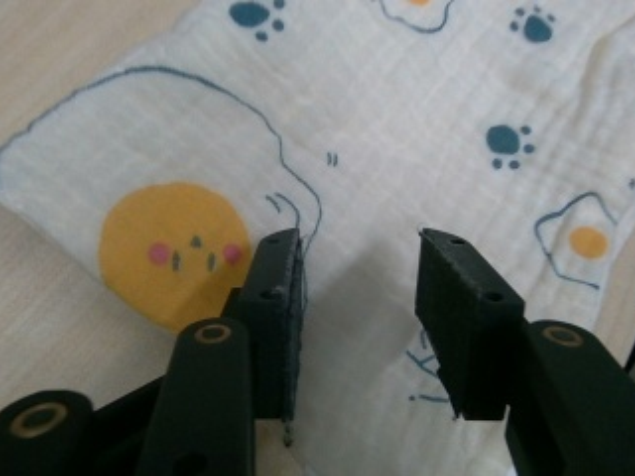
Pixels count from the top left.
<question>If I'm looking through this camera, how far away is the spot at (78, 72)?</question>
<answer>~12.3 cm.</answer>
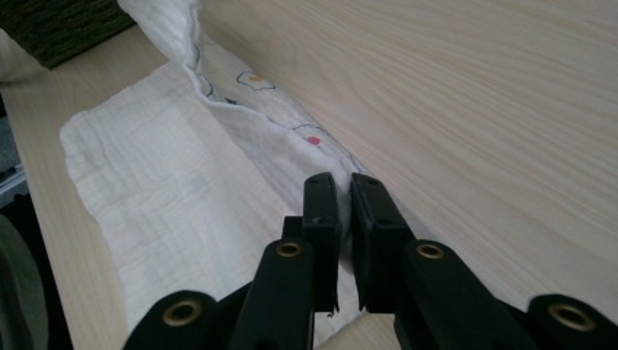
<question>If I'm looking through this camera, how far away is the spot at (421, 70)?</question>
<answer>~25.4 cm.</answer>
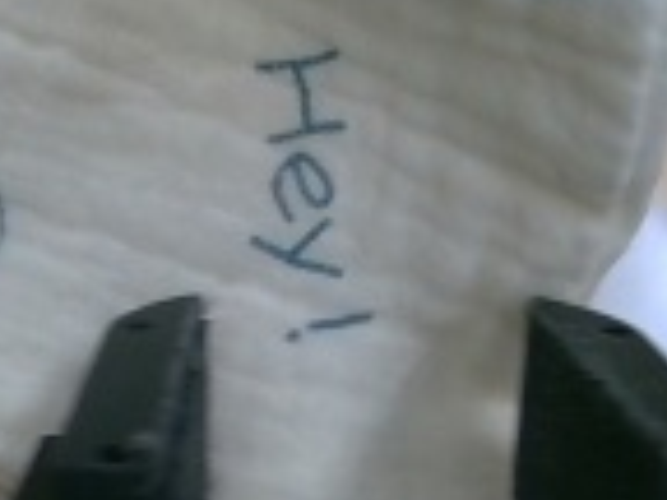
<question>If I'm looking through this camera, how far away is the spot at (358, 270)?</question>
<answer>~9.8 cm.</answer>
